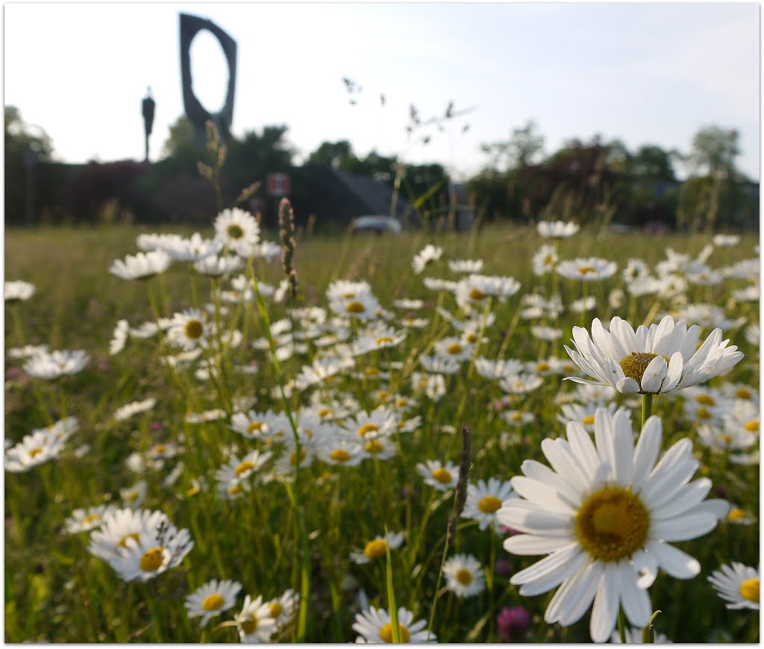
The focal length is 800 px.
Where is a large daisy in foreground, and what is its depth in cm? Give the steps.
Location: (607, 521)
Edge pixels: (545, 619), (686, 439)
Size in pixels = √((686 - 545)² + (619 - 439)²) = 229 px
True size ≈ 5.4 cm
Distance from the camera = focal length · true size / size in pixels = 800 · 5.4 / 229 = 18.9 cm
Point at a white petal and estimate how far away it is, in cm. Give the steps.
Location: (606, 605)
Edge pixels: (598, 641), (614, 563)
Size in pixels = √((614 - 598)² + (641 - 563)²) = 80 px
True size ≈ 1.8 cm
Distance from the camera = focal length · true size / size in pixels = 800 · 1.8 / 80 = 18.0 cm
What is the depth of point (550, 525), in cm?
19.0
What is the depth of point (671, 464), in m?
0.188
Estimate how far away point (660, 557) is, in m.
0.184
